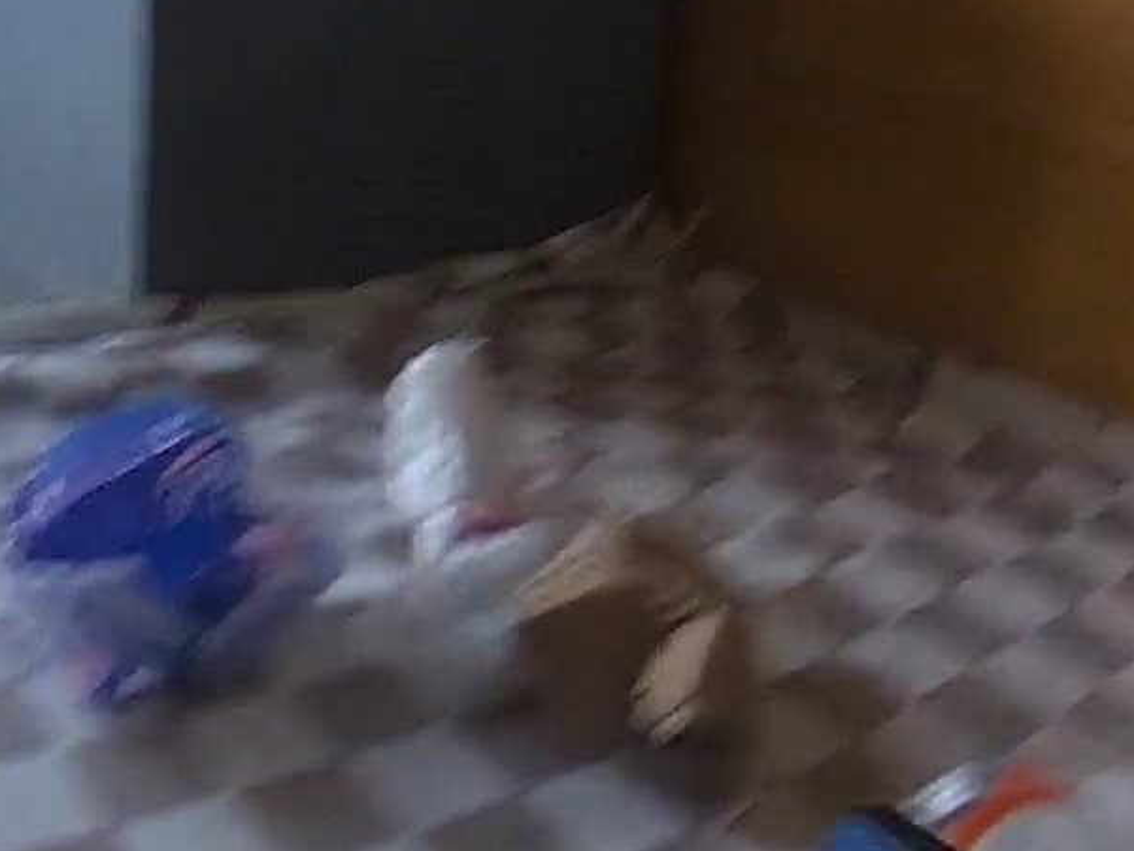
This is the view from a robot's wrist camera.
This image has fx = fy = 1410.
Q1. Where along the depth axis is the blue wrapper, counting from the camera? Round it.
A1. ~45cm

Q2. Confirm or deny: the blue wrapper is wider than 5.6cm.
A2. Yes

